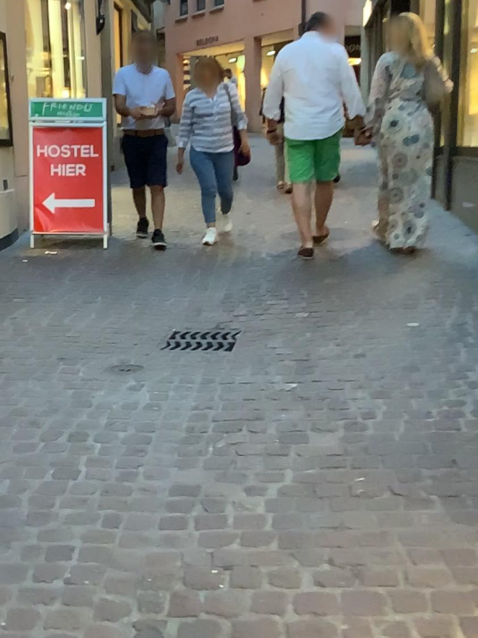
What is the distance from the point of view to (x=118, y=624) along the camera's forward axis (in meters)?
2.19

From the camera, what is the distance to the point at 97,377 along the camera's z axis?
13.3 feet

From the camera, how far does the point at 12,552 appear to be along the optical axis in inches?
98.8

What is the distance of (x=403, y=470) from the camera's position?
300 centimetres

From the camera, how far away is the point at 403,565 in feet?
7.94

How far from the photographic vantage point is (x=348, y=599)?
7.44ft

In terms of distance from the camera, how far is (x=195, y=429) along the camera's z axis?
135 inches

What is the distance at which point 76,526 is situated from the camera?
2674mm

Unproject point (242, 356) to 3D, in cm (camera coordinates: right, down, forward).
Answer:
(1, 18, 436)

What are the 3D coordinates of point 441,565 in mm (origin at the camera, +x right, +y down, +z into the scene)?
(532, 647, 2410)

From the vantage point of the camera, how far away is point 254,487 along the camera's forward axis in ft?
9.59
